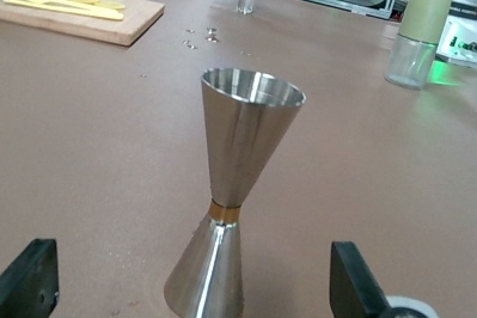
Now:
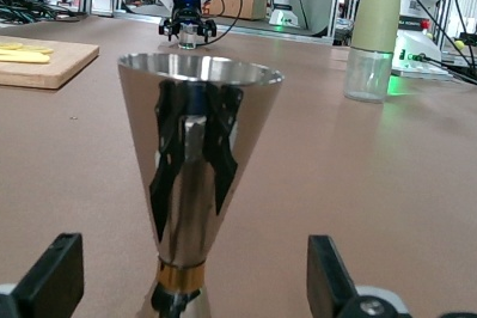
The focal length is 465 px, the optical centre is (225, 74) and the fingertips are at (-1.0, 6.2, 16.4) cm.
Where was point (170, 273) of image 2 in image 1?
[217, 208]
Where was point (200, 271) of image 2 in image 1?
[236, 212]
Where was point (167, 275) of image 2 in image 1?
[216, 210]
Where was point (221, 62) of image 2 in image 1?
[267, 79]
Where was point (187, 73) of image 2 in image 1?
[243, 89]
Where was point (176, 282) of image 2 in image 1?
[220, 215]
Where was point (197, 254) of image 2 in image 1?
[236, 200]
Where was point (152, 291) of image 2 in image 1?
[206, 217]
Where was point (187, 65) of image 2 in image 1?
[244, 80]
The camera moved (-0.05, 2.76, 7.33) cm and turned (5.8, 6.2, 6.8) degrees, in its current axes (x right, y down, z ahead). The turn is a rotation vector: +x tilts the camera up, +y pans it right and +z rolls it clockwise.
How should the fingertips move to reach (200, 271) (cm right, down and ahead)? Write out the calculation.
Same point in image 1: (236, 212)
Lens distortion: small
Without the rotation = (236, 212) rotated by (-5.8, -6.2, -6.8) degrees = (205, 266)
Shift in x = 205 − 200 = 5 px, too small to triangulate
Depth ≈ 15.1 cm
Right of the camera = (x − centre x) × depth / focal length = (200 − 225) × 15.1 / 465 = -0.8 cm
Down from the camera = (y − centre y) × depth / focal length = (271 − 74) × 15.1 / 465 = 6.4 cm
From the fingertips = (right, down, depth) − fingertips = (-0.8, 6.4, 15.1) − (-1.0, 6.2, 16.4) = (0.2, 0.2, -1.3) cm
Between the fingers? yes
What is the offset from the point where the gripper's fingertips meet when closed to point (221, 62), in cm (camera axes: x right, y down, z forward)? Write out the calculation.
Same point in image 1: (267, 79)
Lens distortion: small
Without the rotation = (267, 79) rotated by (-5.8, -6.2, -6.8) degrees = (220, 124)
Shift in y = 124 − 62 = 62 px
Pixels from centre = 124 − 74 = 50 px
Depth = (focal length × move down − pixels from centre × move ahead) / shift = (465 × 2.76 − 50 × 7.33) / 62 = (1283.4 − 366.5) / 62 = 916.9 / 62 = 14.8 cm
Right of the camera = (x − centre x) × depth / focal length = (221 − 225) × 14.8 / 465 = -0.1 cm
Down from the camera = (y − centre y) × depth / focal length = (62 − 74) × 14.8 / 465 = -0.4 cm
From the fingertips = (right, down, depth) − fingertips = (-0.1, -0.4, 14.8) − (-1.0, 6.2, 16.4) = (0.9, -6.6, -1.6) cm
Between the fingers? no
